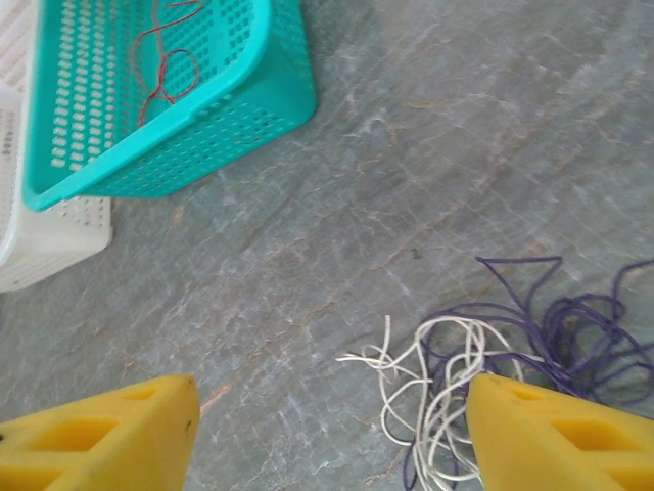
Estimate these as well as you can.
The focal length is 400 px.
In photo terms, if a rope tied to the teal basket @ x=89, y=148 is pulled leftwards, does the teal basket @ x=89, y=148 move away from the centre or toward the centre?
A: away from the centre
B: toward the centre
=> A
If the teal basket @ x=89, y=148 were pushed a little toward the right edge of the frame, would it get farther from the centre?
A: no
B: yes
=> A
